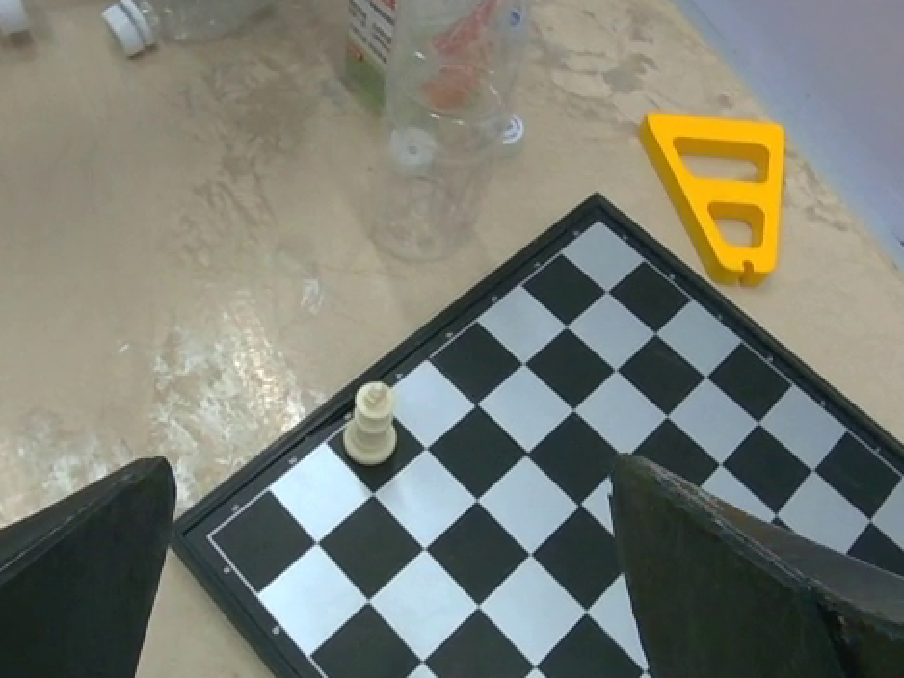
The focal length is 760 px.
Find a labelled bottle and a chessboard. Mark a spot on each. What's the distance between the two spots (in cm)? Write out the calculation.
Labelled bottle: pixel (461, 29), depth ≈ 31.3 cm
Chessboard: pixel (434, 601), depth ≈ 34.4 cm
Difference in the image plane ≈ 24.6 cm
Depth difference = 34.4 - 31.3 = 3.1 cm
Straight-line distance = √(difference in the image plane² + depth difference²) = √(24.6² + 3.1²) = 24.8 cm
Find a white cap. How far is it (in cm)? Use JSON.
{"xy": [6, 6], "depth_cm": 46.8}
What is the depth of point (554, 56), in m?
0.539
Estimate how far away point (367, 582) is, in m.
0.345
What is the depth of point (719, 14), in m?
0.574
